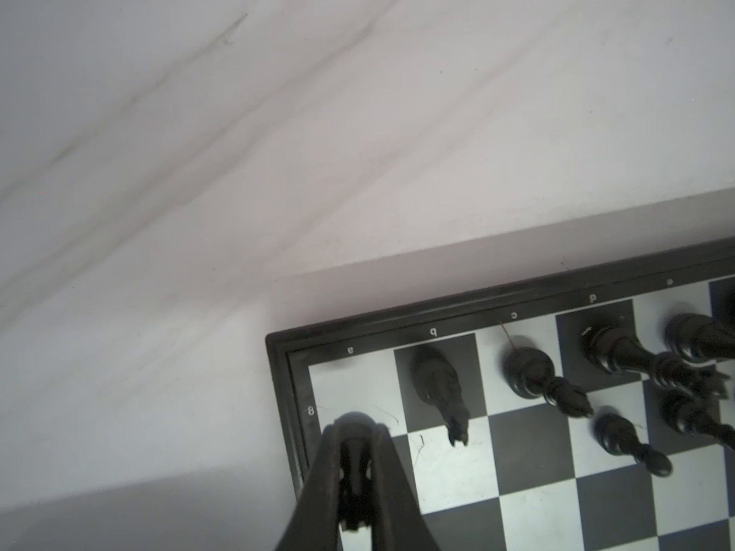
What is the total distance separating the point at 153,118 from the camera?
133 millimetres

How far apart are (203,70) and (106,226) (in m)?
0.08

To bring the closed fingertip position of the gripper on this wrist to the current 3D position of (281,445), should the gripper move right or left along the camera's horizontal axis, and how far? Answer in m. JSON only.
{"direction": "left", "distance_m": 0.038}

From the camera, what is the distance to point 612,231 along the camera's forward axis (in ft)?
0.52

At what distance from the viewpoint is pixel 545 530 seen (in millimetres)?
146

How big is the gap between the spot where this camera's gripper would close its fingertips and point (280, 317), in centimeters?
6.9

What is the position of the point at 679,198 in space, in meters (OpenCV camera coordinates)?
(0.155, -0.036, 0.159)

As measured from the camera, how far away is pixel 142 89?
5.18 inches

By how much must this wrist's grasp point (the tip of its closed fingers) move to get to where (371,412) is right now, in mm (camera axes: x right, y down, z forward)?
(6, 5, 38)

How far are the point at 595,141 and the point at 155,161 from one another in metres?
0.21

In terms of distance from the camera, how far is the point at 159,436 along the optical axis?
0.478 feet

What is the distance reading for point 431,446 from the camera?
137 millimetres

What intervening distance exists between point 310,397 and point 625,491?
14.9cm

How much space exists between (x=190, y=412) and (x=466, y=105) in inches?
7.41

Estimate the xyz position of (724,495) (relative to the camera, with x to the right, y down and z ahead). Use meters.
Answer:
(0.165, 0.095, 0.153)

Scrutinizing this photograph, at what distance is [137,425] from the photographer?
14.4 cm

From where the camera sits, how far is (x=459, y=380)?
135mm

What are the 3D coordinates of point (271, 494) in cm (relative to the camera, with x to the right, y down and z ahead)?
(-4.7, 10.0, 15.2)

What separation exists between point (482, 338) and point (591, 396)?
5.6 centimetres

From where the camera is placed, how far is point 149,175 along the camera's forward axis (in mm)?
135

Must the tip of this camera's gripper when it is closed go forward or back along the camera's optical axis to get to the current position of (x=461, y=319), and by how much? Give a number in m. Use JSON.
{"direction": "forward", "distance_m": 0.038}

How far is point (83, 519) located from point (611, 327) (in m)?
0.26

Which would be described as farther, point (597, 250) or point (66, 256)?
point (597, 250)
